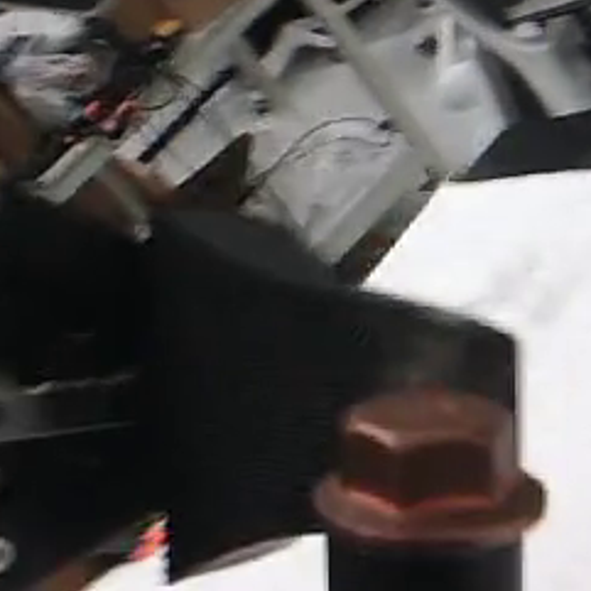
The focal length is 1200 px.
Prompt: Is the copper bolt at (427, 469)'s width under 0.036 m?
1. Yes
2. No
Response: 1.

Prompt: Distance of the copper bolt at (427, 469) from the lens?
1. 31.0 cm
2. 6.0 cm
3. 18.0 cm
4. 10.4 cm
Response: 4.

